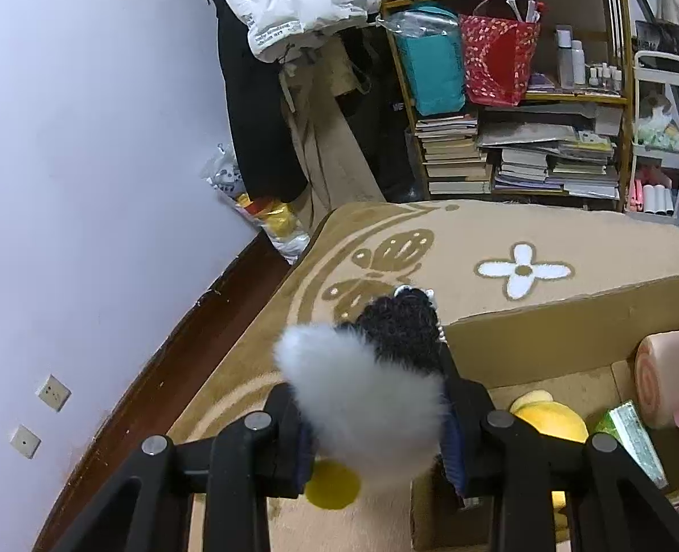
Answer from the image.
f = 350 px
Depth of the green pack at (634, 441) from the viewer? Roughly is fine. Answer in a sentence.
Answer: Looking through the camera, the green pack at (634, 441) is about 0.15 m away.
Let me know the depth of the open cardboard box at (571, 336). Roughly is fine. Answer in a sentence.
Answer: As far as I can tell, the open cardboard box at (571, 336) is 0.22 m from the camera.
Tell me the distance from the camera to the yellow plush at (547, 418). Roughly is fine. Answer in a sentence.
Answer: The z-distance from the camera to the yellow plush at (547, 418) is 0.21 m.
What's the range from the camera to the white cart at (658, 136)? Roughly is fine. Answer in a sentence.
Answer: The distance between the lens and the white cart at (658, 136) is 0.61 m.
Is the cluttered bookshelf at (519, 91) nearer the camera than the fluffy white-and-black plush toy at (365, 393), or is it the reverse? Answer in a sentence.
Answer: Between the cluttered bookshelf at (519, 91) and the fluffy white-and-black plush toy at (365, 393), the one closer to the camera is the fluffy white-and-black plush toy.
